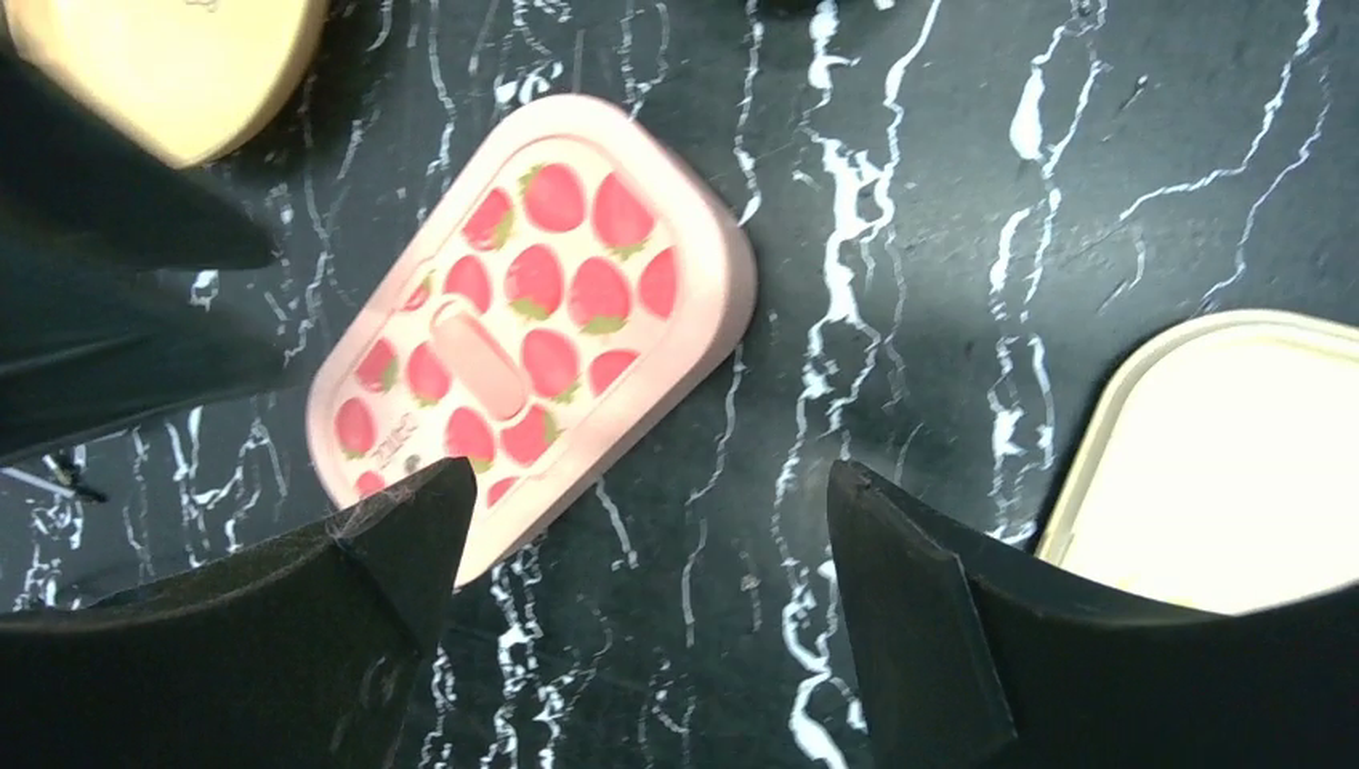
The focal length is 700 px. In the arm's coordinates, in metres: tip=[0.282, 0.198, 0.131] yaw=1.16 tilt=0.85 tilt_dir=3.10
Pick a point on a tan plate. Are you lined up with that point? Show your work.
Tan plate: at (159, 64)
Where the gripper would land if it went straight down: (775, 410)
Error right in the picture ≈ -0.297 m
Error up in the picture ≈ 0.158 m
Picture right, in the arm's axes = (cos(yaw), sin(yaw)) = (cos(1.16), sin(1.16)) = (0.399, 0.917)
Picture up, in the arm's axes = (-sin(yaw), cos(yaw)) = (-0.917, 0.399)
Move = error right · picture right + error up · picture up = -0.297 · (0.399, 0.917) + 0.158 · (-0.917, 0.399) = (-0.263, -0.209) m
Goal = tip + move = (0.282, 0.198) + (-0.263, -0.209) = (0.019, -0.011) m
Distance to move = √((-0.263)² + (-0.209)²) = 0.336 m
Lined up (within 0.02 m)? 0.336 ≥ 0.02, so no
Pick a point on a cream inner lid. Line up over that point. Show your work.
Cream inner lid: at (1233, 465)
Where the gripper would land if it went straight down: (775, 410)
Error right in the picture ≈ 0.140 m
Error up in the picture ≈ -0.010 m
Picture right, in the arm's axes = (cos(yaw), sin(yaw)) = (cos(1.16), sin(1.16)) = (0.399, 0.917)
Picture up, in the arm's axes = (-sin(yaw), cos(yaw)) = (-0.917, 0.399)
Move = error right · picture right + error up · picture up = 0.140 · (0.399, 0.917) + (-0.010) · (-0.917, 0.399) = (0.065, 0.124) m
Goal = tip + move = (0.282, 0.198) + (0.065, 0.124) = (0.347, 0.322) m
Distance to move = √(0.065² + 0.124²) = 0.140 m
Lined up to begin with (within 0.02 m)? 0.140 ≥ 0.02, so no
